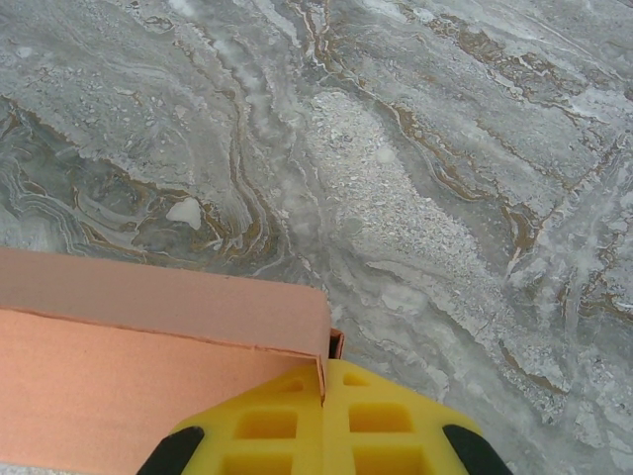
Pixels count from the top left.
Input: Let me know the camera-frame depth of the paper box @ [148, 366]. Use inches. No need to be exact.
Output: 4 in
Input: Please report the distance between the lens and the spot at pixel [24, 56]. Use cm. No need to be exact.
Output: 27 cm
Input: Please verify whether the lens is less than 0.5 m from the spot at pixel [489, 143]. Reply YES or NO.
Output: YES
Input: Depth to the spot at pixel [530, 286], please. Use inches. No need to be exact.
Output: 9 in
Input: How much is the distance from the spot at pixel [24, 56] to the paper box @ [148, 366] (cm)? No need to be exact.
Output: 29 cm
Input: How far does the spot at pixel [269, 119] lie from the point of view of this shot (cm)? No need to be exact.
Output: 25 cm
